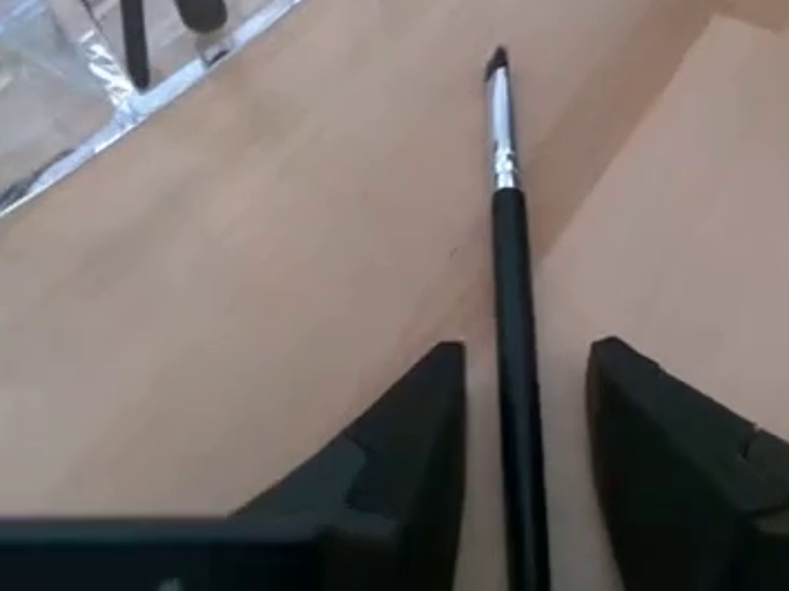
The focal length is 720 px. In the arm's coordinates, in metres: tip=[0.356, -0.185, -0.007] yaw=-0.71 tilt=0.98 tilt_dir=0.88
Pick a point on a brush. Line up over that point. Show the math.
Brush: at (511, 248)
Where the gripper would land: (531, 379)
Gap right in the image ~ -0.002 m
Gap up in the image ~ 0.024 m
Image right, in the arm's axes = (cos(yaw), sin(yaw)) = (cos(-0.71), sin(-0.71)) = (0.758, -0.652)
Image up, in the arm's axes = (-sin(yaw), cos(yaw)) = (0.652, 0.758)
Move = gap right * image right + gap up * image up = -0.002 * (0.758, -0.652) + 0.024 * (0.652, 0.758) = (0.014, 0.019) m
Target = tip + move = (0.356, -0.185) + (0.014, 0.019) = (0.370, -0.166) m
Distance to move = sqrt(0.014**2 + 0.019**2) = 0.024 m
Lined up already (within 0.02 m)? 0.024 >= 0.02, so no
